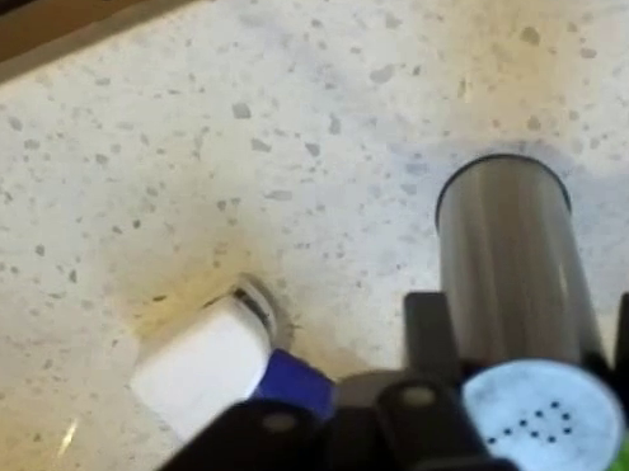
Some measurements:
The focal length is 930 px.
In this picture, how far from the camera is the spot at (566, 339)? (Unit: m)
Looks like 0.159 meters.
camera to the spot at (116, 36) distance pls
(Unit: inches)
It's roughly 9.4 inches from the lens.
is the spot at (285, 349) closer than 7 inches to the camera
No
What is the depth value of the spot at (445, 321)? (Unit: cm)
15.3 centimeters.
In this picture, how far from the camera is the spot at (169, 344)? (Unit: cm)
About 26.3 centimeters.
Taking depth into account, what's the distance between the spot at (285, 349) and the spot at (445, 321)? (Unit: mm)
Close to 132 millimeters.
